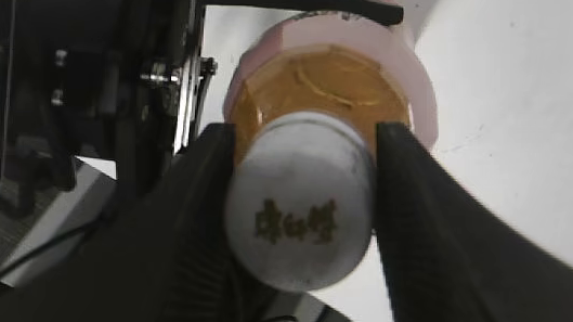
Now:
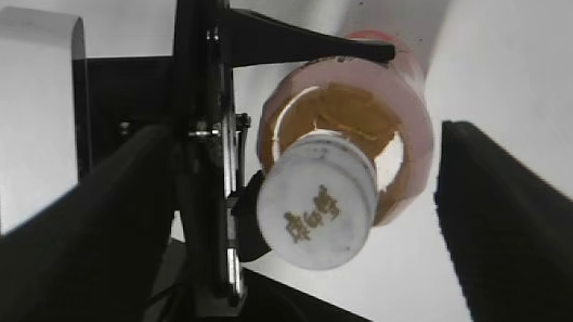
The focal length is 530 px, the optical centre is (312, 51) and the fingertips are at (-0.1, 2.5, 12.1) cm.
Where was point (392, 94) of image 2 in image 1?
[400, 66]
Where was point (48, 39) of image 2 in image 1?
out of view
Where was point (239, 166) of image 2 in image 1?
[196, 117]
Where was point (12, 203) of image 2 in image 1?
out of view
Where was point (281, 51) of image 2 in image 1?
out of view
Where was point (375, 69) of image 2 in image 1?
[382, 34]
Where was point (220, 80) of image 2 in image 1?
[189, 16]
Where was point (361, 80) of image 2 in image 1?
[367, 46]
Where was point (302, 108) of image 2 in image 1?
[292, 71]
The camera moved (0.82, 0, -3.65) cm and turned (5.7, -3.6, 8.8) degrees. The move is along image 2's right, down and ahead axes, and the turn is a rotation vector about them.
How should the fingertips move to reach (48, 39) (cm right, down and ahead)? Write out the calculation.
Match in image 1: out of view, so can't triangulate
Depth by eye ≈ 14.8 cm
Right of the camera = (x − centre x) × depth ÷ focal length = (48 − 312) × 14.8 ÷ 530 = -7.4 cm
Down from the camera = (y − centre y) × depth ÷ focal length = (39 − 51) × 14.8 ÷ 530 = -0.3 cm
From the fingertips = (right, down, depth) − fingertips = (-7.4, -0.3, 14.8) − (-0.1, 2.5, 12.1) = (-7.3, -2.8, 2.7) cm
If I closed now, would that point be between the fingertips? no
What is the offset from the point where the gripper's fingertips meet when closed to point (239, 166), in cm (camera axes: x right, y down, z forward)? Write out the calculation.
Match in image 1: (196, 117)
Lens distortion: small
With the camera's turn undone = (196, 117) rotated by (-5.7, 3.6, -8.8) degrees = (244, 185)
Disparity in y = 185 − 166 = 19 px
Pixels from centre = 185 − 51 = 134 px
Depth = (focal length × move down − pixels from centre × move ahead) ÷ disparity = (530 × 0 − 134 × (-3.65)) ÷ 19 = (0 − (-489.1)) ÷ 19 = 489.1 ÷ 19 = 25.7 cm
Right of the camera = (x − centre x) × depth ÷ focal length = (239 − 312) × 25.7 ÷ 530 = -3.5 cm
Down from the camera = (y − centre y) × depth ÷ focal length = (166 − 51) × 25.7 ÷ 530 = 5.6 cm
From the fingertips = (right, down, depth) − fingertips = (-3.5, 5.6, 25.7) − (-0.1, 2.5, 12.1) = (-3.4, 3.1, 13.6) cm
If I closed now, would that point be between the fingertips? no
